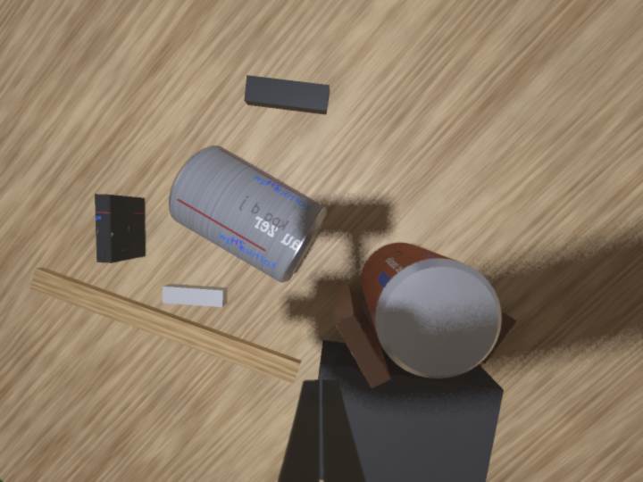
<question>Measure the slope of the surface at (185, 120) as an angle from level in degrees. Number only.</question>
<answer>0</answer>
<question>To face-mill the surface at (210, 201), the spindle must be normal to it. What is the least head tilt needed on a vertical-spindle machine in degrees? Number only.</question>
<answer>2</answer>
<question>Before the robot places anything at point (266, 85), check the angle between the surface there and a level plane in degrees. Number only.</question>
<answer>0</answer>
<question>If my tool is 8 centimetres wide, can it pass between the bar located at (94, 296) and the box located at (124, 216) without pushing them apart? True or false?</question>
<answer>false</answer>
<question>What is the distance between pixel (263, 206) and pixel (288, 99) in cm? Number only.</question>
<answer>12</answer>
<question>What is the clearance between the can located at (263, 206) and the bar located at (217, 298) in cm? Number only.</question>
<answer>5</answer>
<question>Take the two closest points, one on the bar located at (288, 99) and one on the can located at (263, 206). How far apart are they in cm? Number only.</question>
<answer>5</answer>
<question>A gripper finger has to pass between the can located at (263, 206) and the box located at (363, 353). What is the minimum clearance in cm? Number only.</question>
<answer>4</answer>
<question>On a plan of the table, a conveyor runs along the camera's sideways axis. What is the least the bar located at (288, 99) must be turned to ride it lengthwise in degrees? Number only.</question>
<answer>8</answer>
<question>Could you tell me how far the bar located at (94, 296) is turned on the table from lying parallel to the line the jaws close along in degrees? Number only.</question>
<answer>19</answer>
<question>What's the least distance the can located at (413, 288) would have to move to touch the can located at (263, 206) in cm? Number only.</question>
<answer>5</answer>
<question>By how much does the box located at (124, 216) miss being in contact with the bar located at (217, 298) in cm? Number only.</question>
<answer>4</answer>
